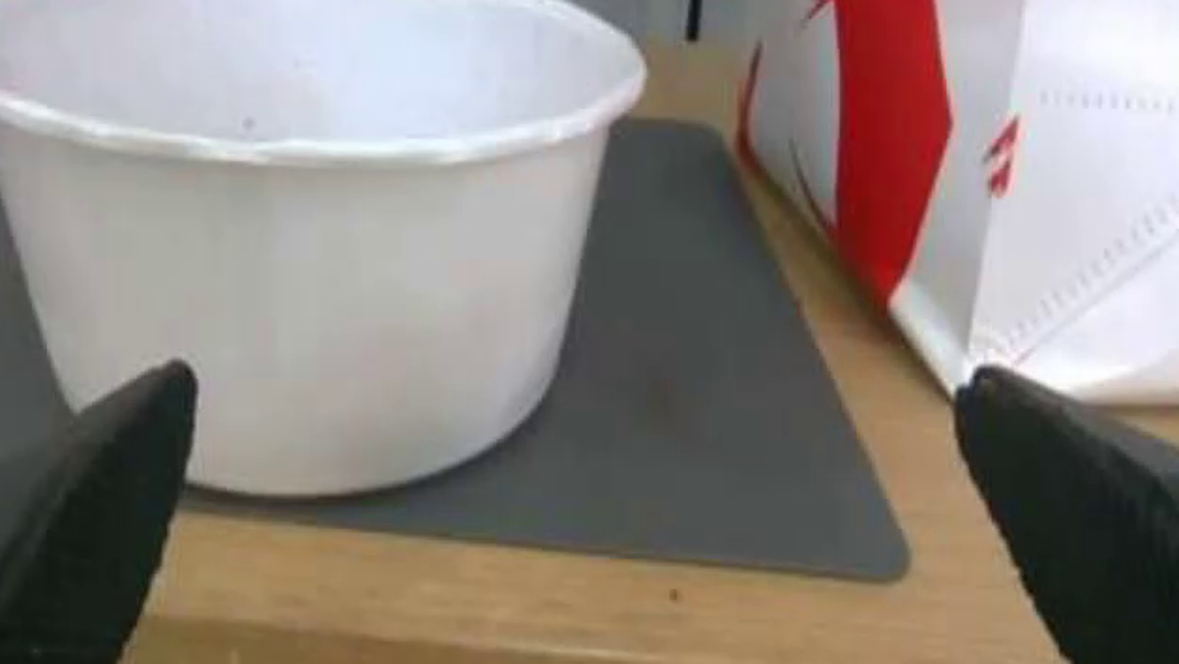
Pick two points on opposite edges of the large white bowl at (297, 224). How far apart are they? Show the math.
Actual span ≈ 17.1 cm
Edges: (7, 217), (584, 232)
Span in pixels = √((584 - 7)² + (232 - 217)²) = 577 px
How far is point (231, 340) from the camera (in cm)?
24.8
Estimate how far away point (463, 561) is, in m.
0.267
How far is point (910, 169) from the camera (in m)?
0.365
